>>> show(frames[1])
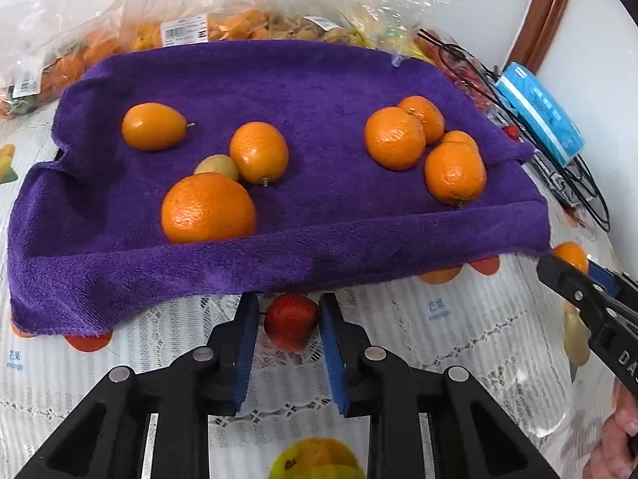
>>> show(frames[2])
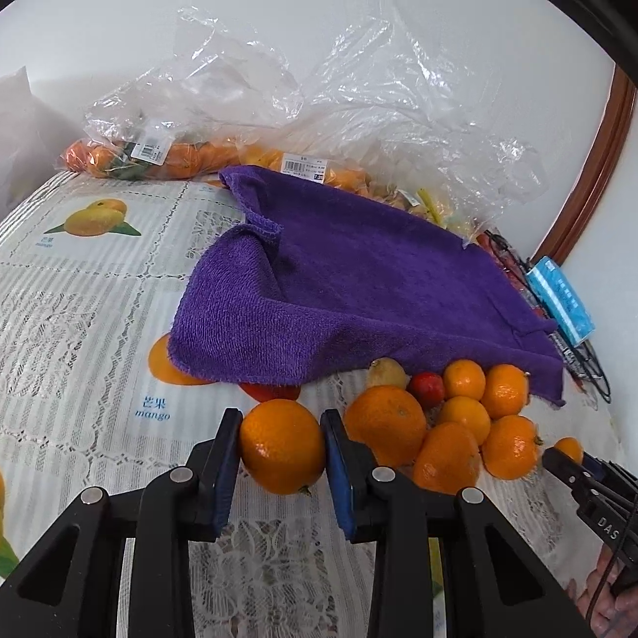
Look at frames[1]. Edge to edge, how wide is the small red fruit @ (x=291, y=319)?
~2.1 centimeters.
